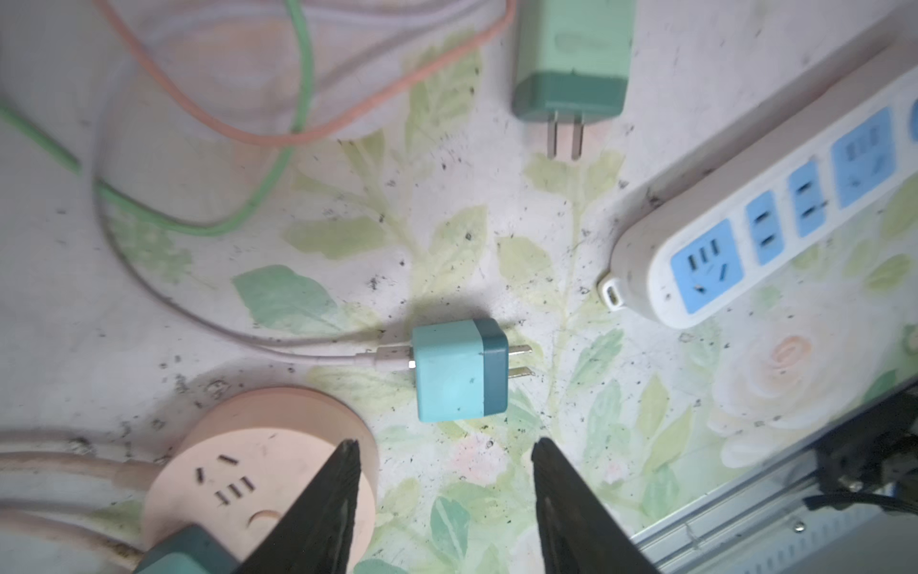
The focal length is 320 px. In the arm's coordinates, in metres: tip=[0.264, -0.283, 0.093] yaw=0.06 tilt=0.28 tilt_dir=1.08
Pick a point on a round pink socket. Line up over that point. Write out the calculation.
Round pink socket: at (258, 477)
Going straight down, the gripper lands at: (426, 367)
Error right in the picture ≈ -0.076 m
Error up in the picture ≈ -0.043 m
Picture right, in the arm's axes = (cos(yaw), sin(yaw)) = (cos(0.06), sin(0.06)) = (0.998, 0.060)
Picture up, in the arm's axes = (-sin(yaw), cos(yaw)) = (-0.060, 0.998)
Move = error right × picture right + error up × picture up = -0.076 × (0.998, 0.060) + (-0.043) × (-0.060, 0.998) = (-0.073, -0.047) m
Goal = tip + move = (0.264, -0.283) + (-0.073, -0.047) = (0.191, -0.330) m
Length of the move = √((-0.073)² + (-0.047)²) = 0.087 m
Lined up already (within 0.02 m)? 0.087 ≥ 0.02, so no
